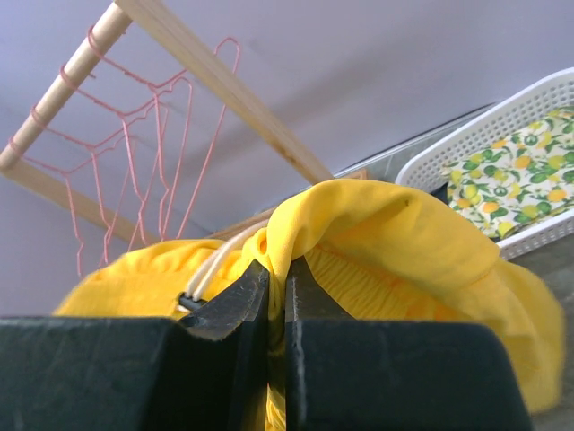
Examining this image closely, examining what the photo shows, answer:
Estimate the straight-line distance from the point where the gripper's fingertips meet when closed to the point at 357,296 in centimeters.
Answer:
3.7

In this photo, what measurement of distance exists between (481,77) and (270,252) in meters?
0.721

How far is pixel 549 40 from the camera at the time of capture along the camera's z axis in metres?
0.597

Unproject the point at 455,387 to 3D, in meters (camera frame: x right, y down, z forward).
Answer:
(0.014, 0.015, 0.030)

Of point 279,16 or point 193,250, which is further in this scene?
point 279,16

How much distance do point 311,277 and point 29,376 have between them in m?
0.085

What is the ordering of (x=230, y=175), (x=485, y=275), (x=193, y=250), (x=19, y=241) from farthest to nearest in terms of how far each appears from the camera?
1. (x=230, y=175)
2. (x=19, y=241)
3. (x=193, y=250)
4. (x=485, y=275)

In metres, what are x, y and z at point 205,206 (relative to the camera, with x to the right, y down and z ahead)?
(-0.276, -0.020, 1.102)

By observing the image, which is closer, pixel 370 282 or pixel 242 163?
pixel 370 282

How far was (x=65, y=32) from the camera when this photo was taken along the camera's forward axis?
0.655 meters

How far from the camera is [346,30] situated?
2.071ft

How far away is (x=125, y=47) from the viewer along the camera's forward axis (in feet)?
2.204

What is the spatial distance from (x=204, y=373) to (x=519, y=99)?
67.6 cm

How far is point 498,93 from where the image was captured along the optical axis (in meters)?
0.698

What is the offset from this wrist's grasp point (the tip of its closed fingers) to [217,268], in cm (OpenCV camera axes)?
(-3.8, 1.3, 5.2)

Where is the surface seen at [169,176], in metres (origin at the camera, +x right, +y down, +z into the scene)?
(-0.351, -0.104, 0.994)

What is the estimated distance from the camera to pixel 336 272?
153 mm

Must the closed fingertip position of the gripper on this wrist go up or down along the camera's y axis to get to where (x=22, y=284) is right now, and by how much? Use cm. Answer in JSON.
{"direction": "down", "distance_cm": 13.2}

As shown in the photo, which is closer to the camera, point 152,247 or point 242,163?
point 152,247

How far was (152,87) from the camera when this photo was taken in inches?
28.88

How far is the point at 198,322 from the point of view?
0.074 metres

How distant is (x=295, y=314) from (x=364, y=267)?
0.085 meters

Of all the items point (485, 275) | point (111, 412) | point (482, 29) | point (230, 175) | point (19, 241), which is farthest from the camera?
point (230, 175)

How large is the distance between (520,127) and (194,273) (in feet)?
1.973

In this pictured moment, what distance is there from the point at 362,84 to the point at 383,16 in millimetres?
139

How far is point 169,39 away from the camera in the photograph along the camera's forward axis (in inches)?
17.19

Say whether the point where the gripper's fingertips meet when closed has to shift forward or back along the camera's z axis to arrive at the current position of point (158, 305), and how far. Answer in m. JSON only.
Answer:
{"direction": "forward", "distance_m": 0.064}
